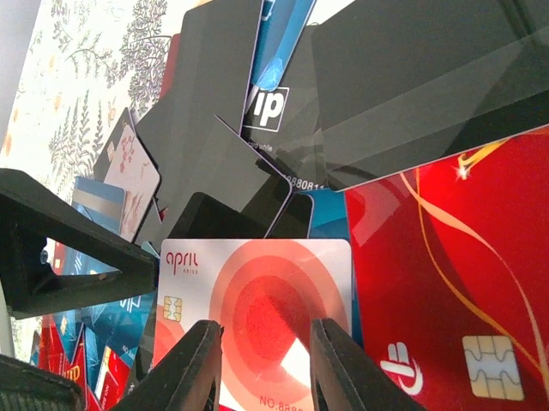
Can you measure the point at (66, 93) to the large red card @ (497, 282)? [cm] 31.9 cm
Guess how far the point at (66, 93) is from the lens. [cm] 28.8 cm
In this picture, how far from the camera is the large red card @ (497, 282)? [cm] 7.2 cm
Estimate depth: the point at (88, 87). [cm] 25.4 cm
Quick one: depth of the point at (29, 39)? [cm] 43.2 cm
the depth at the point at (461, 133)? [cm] 8.0 cm
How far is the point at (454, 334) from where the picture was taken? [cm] 7.6 cm
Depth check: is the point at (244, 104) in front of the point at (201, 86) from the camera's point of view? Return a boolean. true
